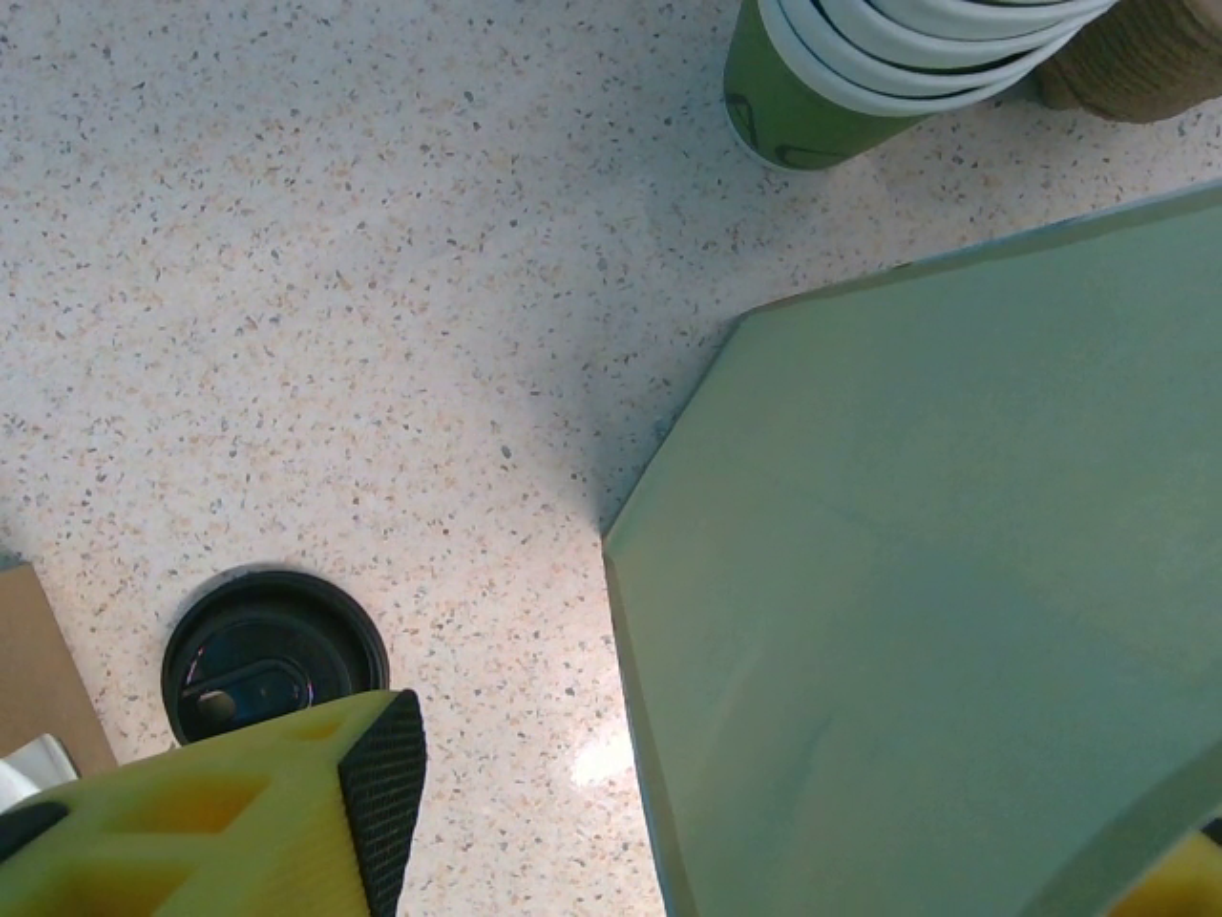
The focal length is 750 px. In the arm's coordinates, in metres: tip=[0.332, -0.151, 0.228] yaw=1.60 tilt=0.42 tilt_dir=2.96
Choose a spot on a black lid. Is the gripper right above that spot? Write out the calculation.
Black lid: at (277, 640)
Going straight down, the gripper lands at: (575, 510)
Gap right in the picture ≈ -0.117 m
Gap up in the picture ≈ -0.050 m
Picture right, in the arm's axes = (cos(yaw), sin(yaw)) = (cos(1.60), sin(1.60)) = (-0.029, 1.000)
Picture up, in the arm's axes = (-sin(yaw), cos(yaw)) = (-1.000, -0.029)
Move = gap right × picture right + gap up × picture up = -0.117 × (-0.029, 1.000) + (-0.050) × (-1.000, -0.029) = (0.053, -0.116) m
Target = tip + move = (0.332, -0.151) + (0.053, -0.116) = (0.385, -0.267) m
Distance to move = √(0.053² + (-0.116)²) = 0.128 m
Lined up (within 0.02 m)? 0.128 ≥ 0.02, so no
